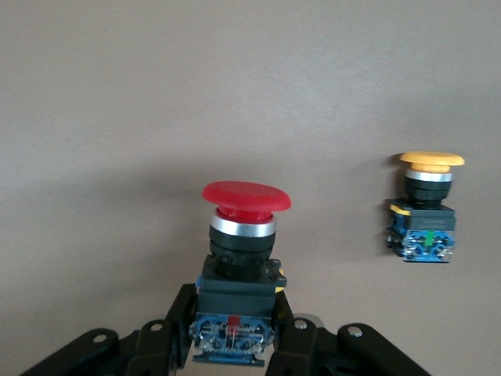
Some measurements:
[request] What would you say the width of the yellow button at 432,162 is? (in centimetres) Answer in JSON.
[reply] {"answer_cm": 1.4}
[request] How long is it, the red cap? (in centimetres) Answer in JSON.
[reply] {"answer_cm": 3.5}
[request] The yellow button at 432,162 and the red cap: which one is nearer to the camera? Answer in JSON.
[reply] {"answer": "red cap"}
